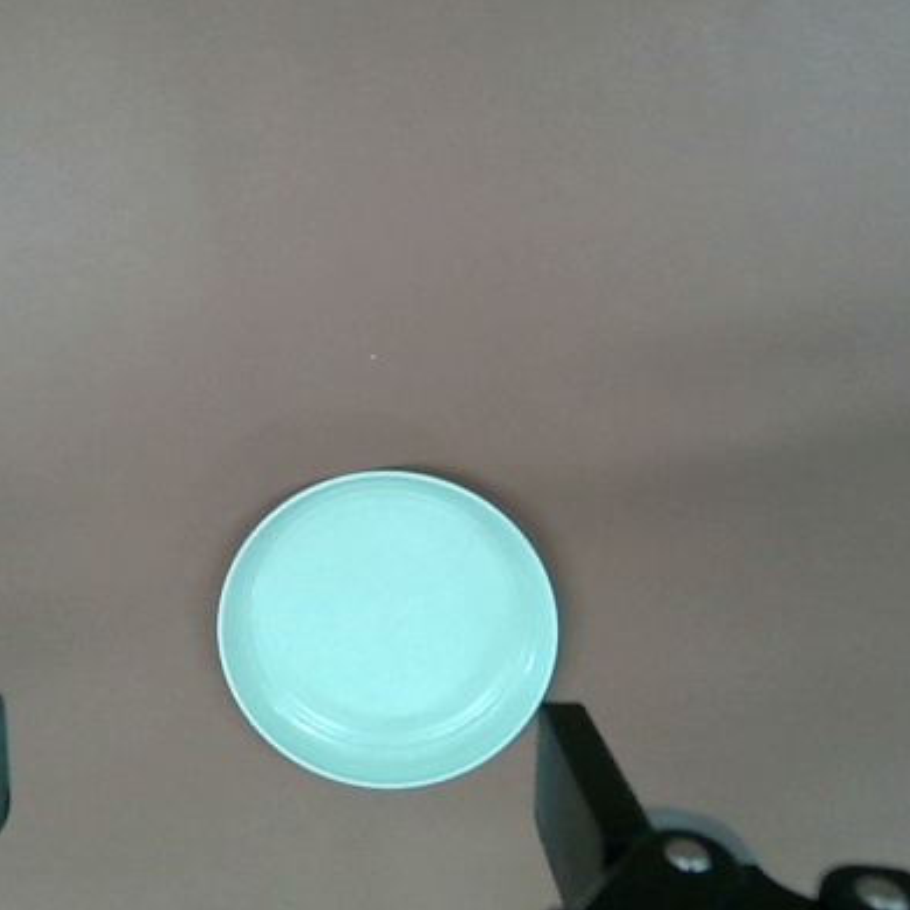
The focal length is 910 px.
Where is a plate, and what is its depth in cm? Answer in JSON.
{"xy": [388, 610], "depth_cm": 54.4}
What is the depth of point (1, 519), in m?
0.554
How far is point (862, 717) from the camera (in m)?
0.541
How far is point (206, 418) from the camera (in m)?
0.534
